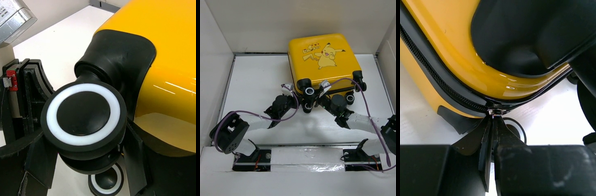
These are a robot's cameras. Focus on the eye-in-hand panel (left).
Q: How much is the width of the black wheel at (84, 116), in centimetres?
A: 5.0
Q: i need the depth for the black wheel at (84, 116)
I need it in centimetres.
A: 9.7
